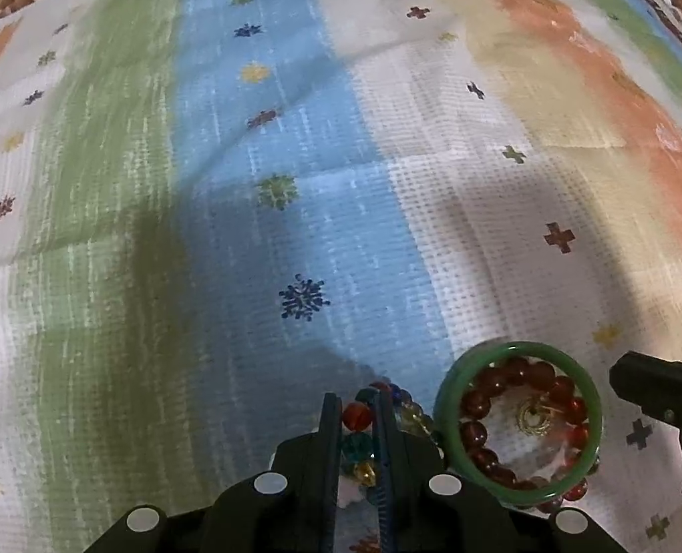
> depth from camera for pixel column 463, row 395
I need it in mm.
~166 millimetres
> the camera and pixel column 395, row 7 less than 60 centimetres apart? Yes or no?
yes
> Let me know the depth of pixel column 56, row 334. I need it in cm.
~16.9 centimetres
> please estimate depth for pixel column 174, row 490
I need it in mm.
~143 millimetres
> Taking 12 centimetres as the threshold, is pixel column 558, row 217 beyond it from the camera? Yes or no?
yes
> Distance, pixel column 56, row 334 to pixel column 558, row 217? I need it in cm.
~27.6 centimetres
